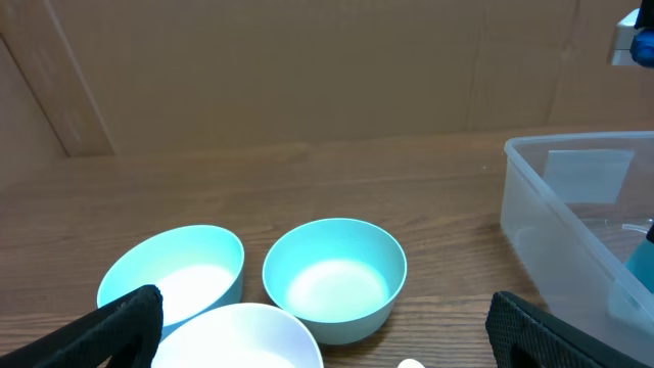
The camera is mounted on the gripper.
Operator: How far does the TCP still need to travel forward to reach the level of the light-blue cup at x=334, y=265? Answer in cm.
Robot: 19.2 cm
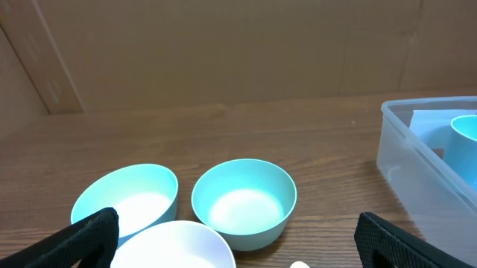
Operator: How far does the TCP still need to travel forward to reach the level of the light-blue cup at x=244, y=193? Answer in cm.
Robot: 19.2 cm
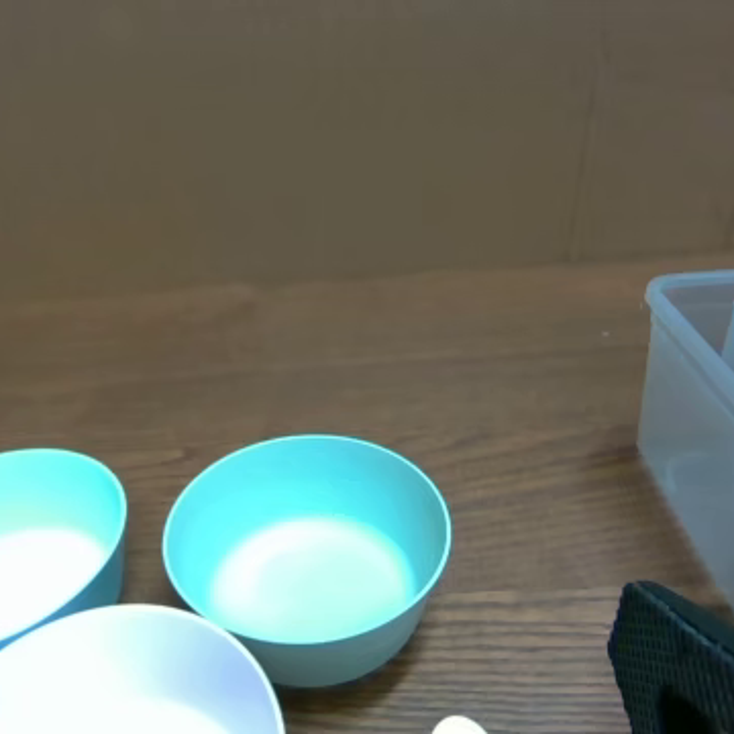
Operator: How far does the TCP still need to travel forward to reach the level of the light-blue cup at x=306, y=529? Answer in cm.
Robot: 19.2 cm
